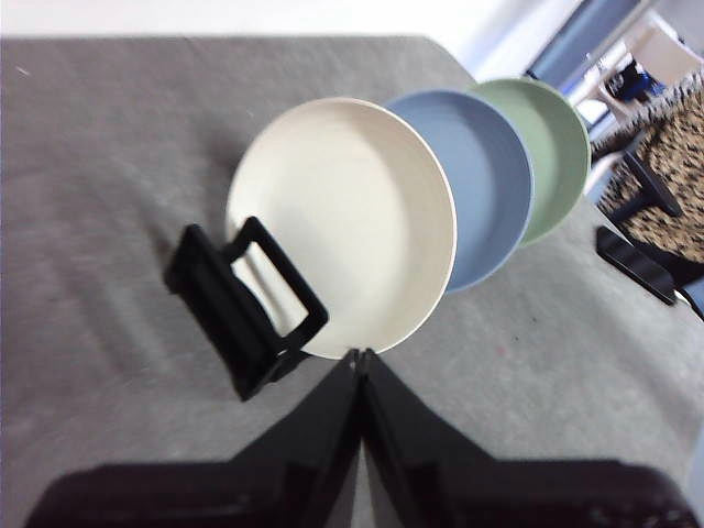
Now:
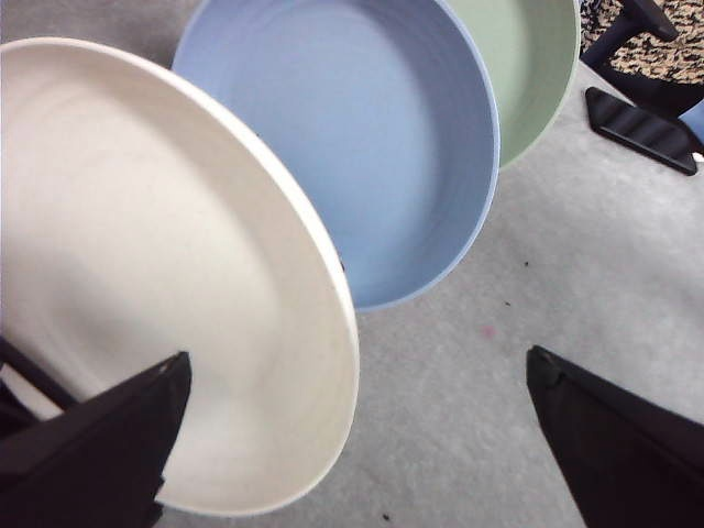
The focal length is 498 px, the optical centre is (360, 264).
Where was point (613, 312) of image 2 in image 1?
[592, 371]
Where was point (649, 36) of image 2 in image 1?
[662, 214]
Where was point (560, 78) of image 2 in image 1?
[574, 194]
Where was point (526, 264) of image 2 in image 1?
[534, 320]
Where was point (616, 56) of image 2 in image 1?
[633, 224]
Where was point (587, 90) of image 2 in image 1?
[599, 228]
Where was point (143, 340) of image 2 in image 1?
[321, 257]
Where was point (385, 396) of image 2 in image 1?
[427, 361]
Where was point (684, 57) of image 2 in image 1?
[692, 239]
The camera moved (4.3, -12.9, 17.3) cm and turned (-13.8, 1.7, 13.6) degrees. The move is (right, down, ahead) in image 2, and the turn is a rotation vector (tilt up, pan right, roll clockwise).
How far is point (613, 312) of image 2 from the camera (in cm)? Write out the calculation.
Same point in image 1: (592, 371)
Lens distortion: small
Without the rotation = (592, 371) rotated by (13.8, -1.7, -13.6) degrees = (576, 196)
Disparity in y = 196 − 312 = -116 px
Pixels from centre = 196 − 264 = -68 px
Depth = (focal length × move down − pixels from centre × move ahead) / disparity = (498 × (-12.9) − (-68) × 17.3) / (-116) = (-6424.2 − (-1176.4)) / (-116) = -5247.8 / (-116) = 45.2 cm
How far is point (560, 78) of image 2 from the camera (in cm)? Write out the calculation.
Same point in image 1: (574, 194)
Lens distortion: small
Without the rotation = (574, 194) rotated by (13.8, -1.7, -13.6) degrees = (534, 16)
Disparity in y = 16 − 78 = -62 px
Pixels from centre = 16 − 264 = -248 px
Depth = (focal length × move down − pixels from centre × move ahead) / disparity = (498 × (-12.9) − (-248) × 17.3) / (-62) = (-6424.2 − (-4290.4)) / (-62) = -2133.8 / (-62) = 34.4 cm
